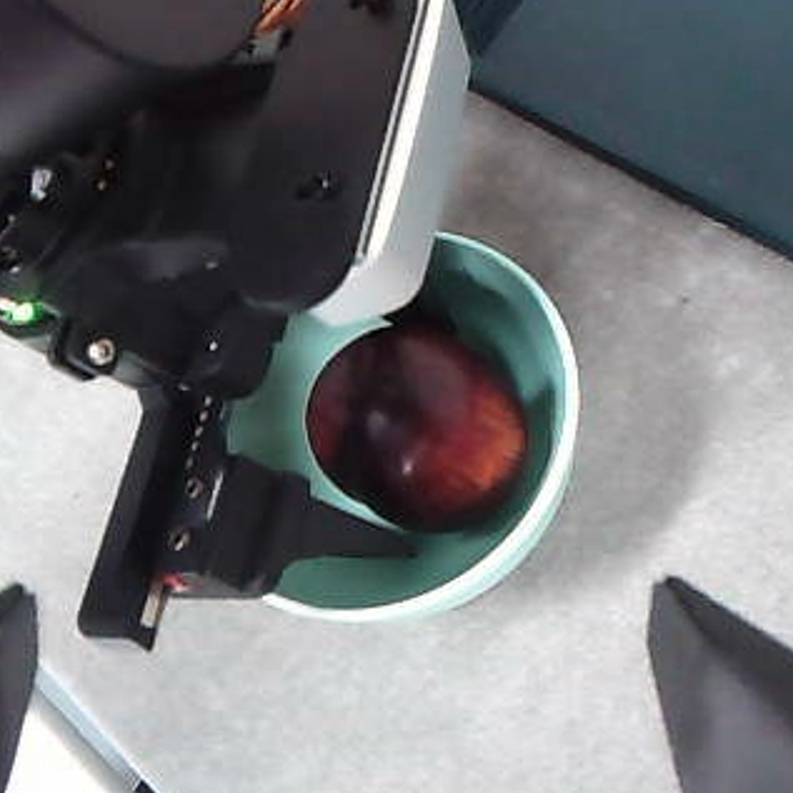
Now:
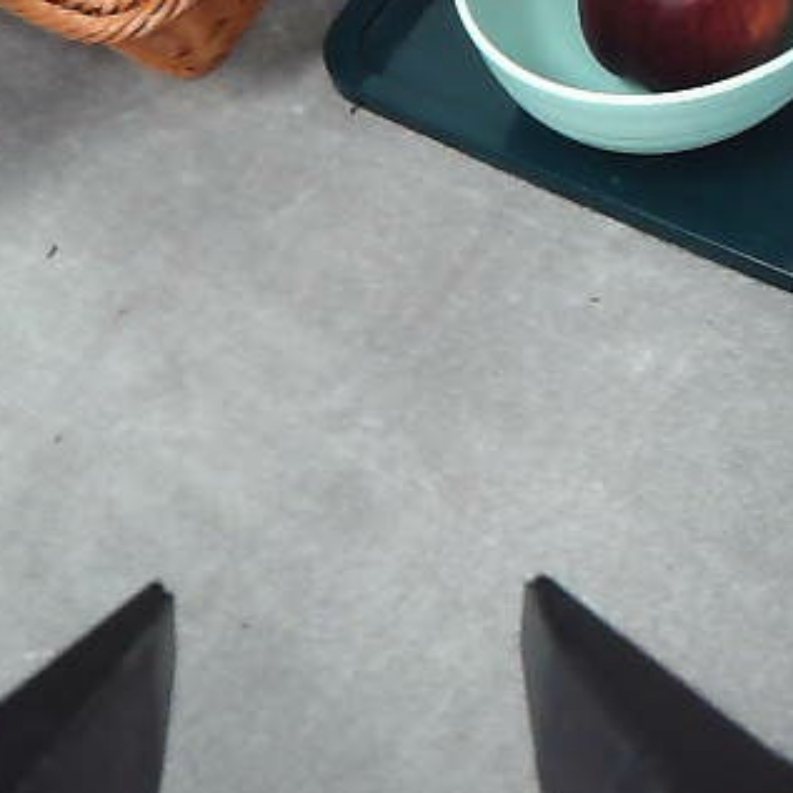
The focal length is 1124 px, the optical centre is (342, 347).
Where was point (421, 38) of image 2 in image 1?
[531, 21]
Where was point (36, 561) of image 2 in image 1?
hidden
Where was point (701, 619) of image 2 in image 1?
[764, 619]
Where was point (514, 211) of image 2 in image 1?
[612, 205]
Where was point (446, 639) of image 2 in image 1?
[523, 618]
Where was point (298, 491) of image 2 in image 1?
hidden
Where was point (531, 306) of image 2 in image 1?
[623, 303]
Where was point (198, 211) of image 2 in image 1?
hidden
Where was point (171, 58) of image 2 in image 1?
hidden
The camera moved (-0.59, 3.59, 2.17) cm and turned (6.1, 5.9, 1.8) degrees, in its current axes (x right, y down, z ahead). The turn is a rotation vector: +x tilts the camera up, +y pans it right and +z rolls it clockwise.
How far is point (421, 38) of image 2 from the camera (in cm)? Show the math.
Same point in image 1: (531, 21)
Lens distortion: small
With the camera's turn undone = (531, 21) rotated by (-6.1, -5.9, -1.8) degrees = (402, 147)
Shift in y = 147 - 38 = 109 px
Pixels from centre = 147 - 347 = -200 px
Depth = (focal length * move down - pixels from centre * move ahead) / shift = (1124 * 3.59 - (-200) * 2.17) / 109 = (4035.16 - (-434)) / 109 = 4469.16 / 109 = 41.0 cm
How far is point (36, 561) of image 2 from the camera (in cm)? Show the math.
Same point in image 1: hidden, so can't triangulate
Depth ≈ 35.7 cm
